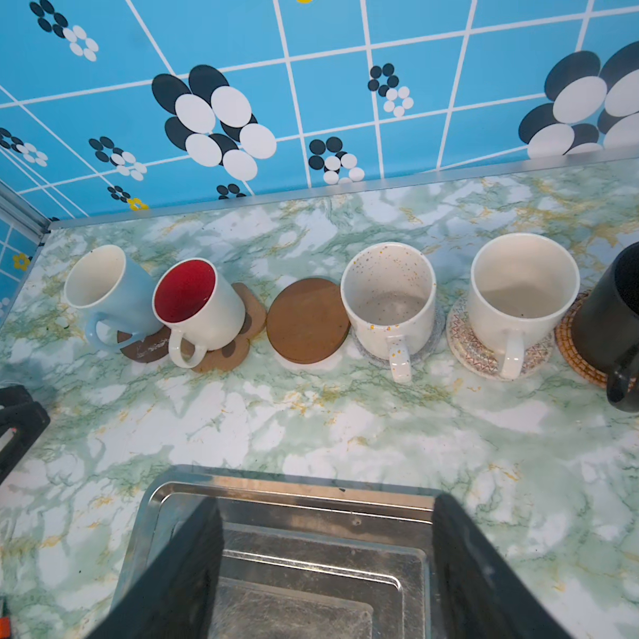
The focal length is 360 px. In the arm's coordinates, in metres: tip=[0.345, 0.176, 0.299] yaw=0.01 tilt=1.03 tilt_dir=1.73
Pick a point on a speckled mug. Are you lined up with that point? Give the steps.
Speckled mug: at (387, 285)
Going straight down, the gripper lands at: (388, 538)
Gap right in the picture ≈ 0.023 m
Gap up in the picture ≈ 0.235 m
Picture right, in the arm's axes = (cos(yaw), sin(yaw)) = (cos(0.01), sin(0.01)) = (1.000, 0.010)
Picture up, in the arm's axes = (-sin(yaw), cos(yaw)) = (-0.010, 1.000)
Move = gap right × picture right + gap up × picture up = 0.023 × (1.000, 0.010) + 0.235 × (-0.010, 1.000) = (0.021, 0.235) m
Goal = tip + move = (0.345, 0.176) + (0.021, 0.235) = (0.366, 0.411) m
Distance to move = √(0.021² + 0.235²) = 0.236 m
Lined up (within 0.02 m)? 0.236 ≥ 0.02, so no
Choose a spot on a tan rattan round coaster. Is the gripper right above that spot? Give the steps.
Tan rattan round coaster: at (564, 338)
Going straight down, the gripper lands at: (388, 538)
Gap right in the picture ≈ 0.196 m
Gap up in the picture ≈ 0.169 m
Picture right, in the arm's axes = (cos(yaw), sin(yaw)) = (cos(0.01), sin(0.01)) = (1.000, 0.010)
Picture up, in the arm's axes = (-sin(yaw), cos(yaw)) = (-0.010, 1.000)
Move = gap right × picture right + gap up × picture up = 0.196 × (1.000, 0.010) + 0.169 × (-0.010, 1.000) = (0.194, 0.171) m
Goal = tip + move = (0.345, 0.176) + (0.194, 0.171) = (0.539, 0.347) m
Distance to move = √(0.194² + 0.171²) = 0.259 m
Lined up (within 0.02 m)? 0.259 ≥ 0.02, so no
